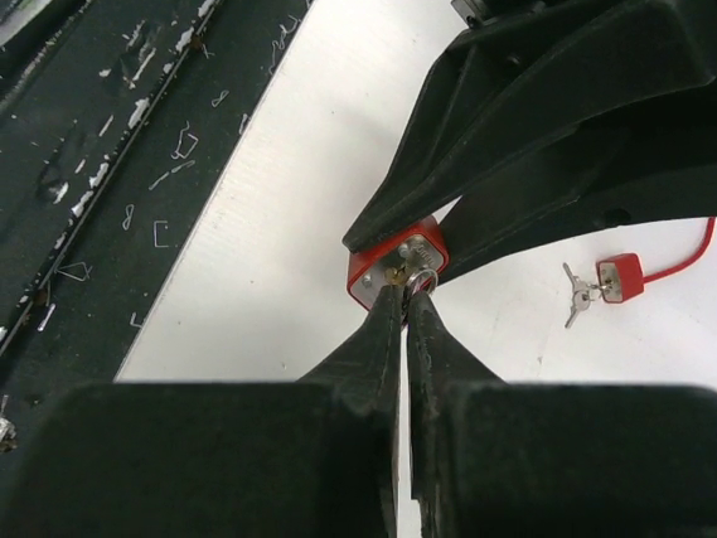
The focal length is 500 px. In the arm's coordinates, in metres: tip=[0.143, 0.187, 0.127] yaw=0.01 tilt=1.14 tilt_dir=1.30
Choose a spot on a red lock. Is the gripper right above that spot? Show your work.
Red lock: at (418, 248)
Where the gripper would land: (281, 316)
Gap right in the picture ≈ 0.005 m
Gap up in the picture ≈ 0.017 m
Picture right, in the arm's axes = (cos(yaw), sin(yaw)) = (cos(0.01), sin(0.01)) = (1.000, 0.010)
Picture up, in the arm's axes = (-sin(yaw), cos(yaw)) = (-0.010, 1.000)
Move = gap right * picture right + gap up * picture up = 0.005 * (1.000, 0.010) + 0.017 * (-0.010, 1.000) = (0.005, 0.017) m
New position = tip + move = (0.143, 0.187) + (0.005, 0.017) = (0.148, 0.204) m
Distance to move = sqrt(0.005^2 + 0.017^2) = 0.018 m
Lined up (within 0.02 m)? 0.018 < 0.02, so yes
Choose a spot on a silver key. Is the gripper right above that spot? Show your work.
Silver key: at (581, 289)
Where the gripper would land: (281, 316)
Gap right in the picture ≈ 0.226 m
Gap up in the picture ≈ 0.026 m
Picture right, in the arm's axes = (cos(yaw), sin(yaw)) = (cos(0.01), sin(0.01)) = (1.000, 0.010)
Picture up, in the arm's axes = (-sin(yaw), cos(yaw)) = (-0.010, 1.000)
Move = gap right * picture right + gap up * picture up = 0.226 * (1.000, 0.010) + 0.026 * (-0.010, 1.000) = (0.226, 0.028) m
New position = tip + move = (0.143, 0.187) + (0.226, 0.028) = (0.369, 0.215) m
Distance to move = sqrt(0.226^2 + 0.028^2) = 0.228 m
Lined up (within 0.02 m)? 0.228 >= 0.02, so no
